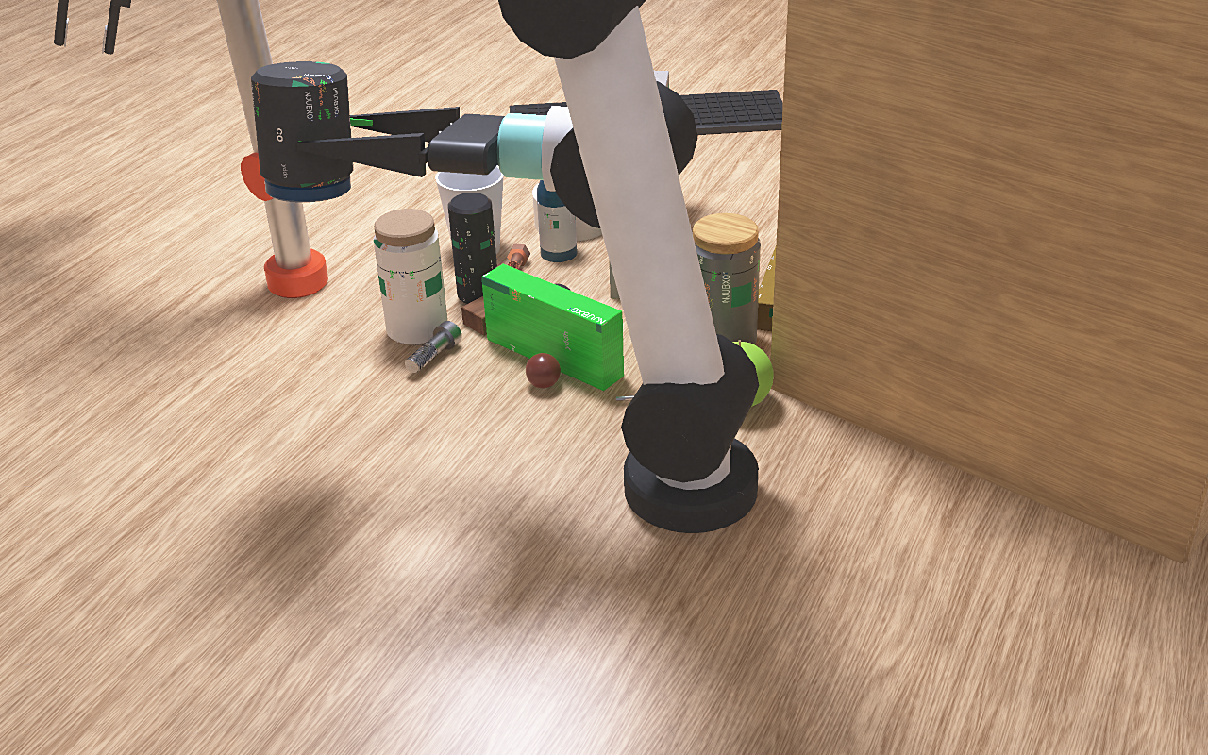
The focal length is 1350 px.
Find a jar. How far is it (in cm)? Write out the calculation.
Pixel: (410, 275)
Edge pixels: (401, 209), (420, 343)
Size in pixels = √((420 - 401)² + (343 - 209)²) = 135 px
Physical size ≈ 16.0 cm
Depth = focal length × physical size / size in pixels = 1350 × 16.0 / 135 = 160.0 cm
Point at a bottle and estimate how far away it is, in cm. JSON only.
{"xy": [555, 226], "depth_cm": 173.6}
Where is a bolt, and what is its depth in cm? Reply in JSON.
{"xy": [518, 256], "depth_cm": 174.3}
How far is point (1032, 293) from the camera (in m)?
1.24
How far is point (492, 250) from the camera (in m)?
1.65
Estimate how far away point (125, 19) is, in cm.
259.2
